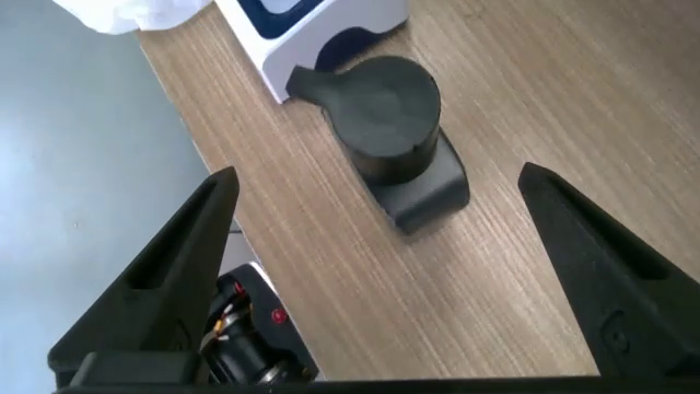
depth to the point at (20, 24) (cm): 130.8
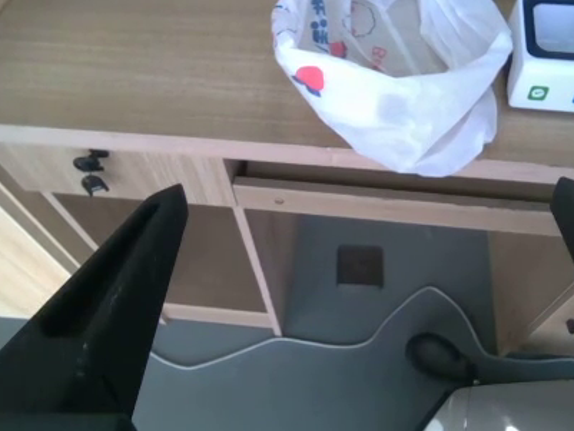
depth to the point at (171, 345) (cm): 110.4
